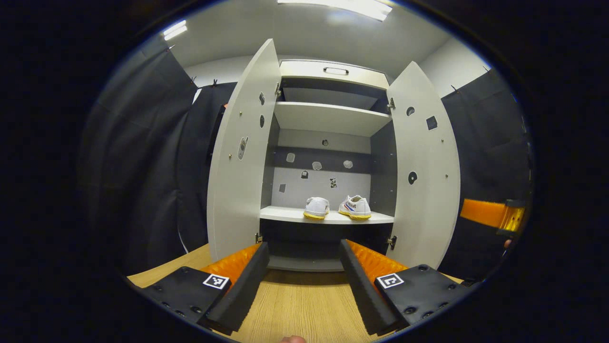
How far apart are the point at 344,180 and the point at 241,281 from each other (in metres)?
0.718

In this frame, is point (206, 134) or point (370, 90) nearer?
point (370, 90)

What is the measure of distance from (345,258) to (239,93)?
0.326 meters

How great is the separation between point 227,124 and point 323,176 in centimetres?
58.0

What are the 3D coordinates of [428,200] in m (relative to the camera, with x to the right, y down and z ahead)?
(0.327, 0.080, 0.295)

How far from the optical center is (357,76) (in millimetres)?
501

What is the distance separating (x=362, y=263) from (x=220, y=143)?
25.7cm

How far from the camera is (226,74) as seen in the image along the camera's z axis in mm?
966

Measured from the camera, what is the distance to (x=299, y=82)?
1.794 ft

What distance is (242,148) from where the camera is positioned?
303mm

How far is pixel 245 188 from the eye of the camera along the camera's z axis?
1.112ft

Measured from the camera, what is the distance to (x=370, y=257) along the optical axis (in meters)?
0.101

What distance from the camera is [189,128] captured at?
828mm

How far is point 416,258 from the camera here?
0.275 metres

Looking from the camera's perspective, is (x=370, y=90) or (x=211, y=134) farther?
(x=211, y=134)

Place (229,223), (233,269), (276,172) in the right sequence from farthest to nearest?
(276,172)
(229,223)
(233,269)

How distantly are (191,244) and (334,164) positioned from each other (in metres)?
1.142

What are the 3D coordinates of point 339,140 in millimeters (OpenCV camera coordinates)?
(188, -197, 757)

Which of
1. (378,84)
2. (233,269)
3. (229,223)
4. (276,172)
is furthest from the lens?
(276,172)

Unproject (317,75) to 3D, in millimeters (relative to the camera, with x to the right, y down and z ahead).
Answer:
(57, -455, 504)

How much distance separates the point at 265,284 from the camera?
42.6 centimetres

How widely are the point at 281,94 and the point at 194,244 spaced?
3.979 feet

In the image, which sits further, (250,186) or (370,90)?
(370,90)
